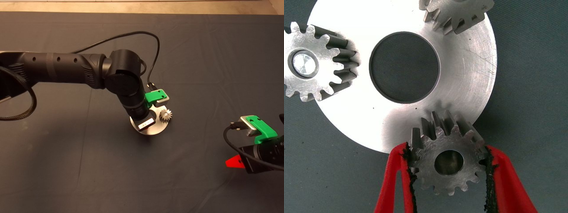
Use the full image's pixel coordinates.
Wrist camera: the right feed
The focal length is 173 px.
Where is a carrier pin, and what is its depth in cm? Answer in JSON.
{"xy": [304, 63], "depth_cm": 9.1}
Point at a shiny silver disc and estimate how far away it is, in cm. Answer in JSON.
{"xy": [470, 84], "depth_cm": 13.0}
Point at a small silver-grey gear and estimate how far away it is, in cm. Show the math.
Position in the image: (446, 162)
Edges: (411, 149), (486, 156)
Apparent size = √((486 - 411)² + (156 - 149)²) = 75 px
True size ≈ 3.8 cm
Distance from the camera = focal length · true size / apparent size = 173 · 3.8 / 75 = 8.8 cm
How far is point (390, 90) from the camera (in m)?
0.13
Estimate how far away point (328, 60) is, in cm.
9.1
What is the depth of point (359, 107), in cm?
12.5
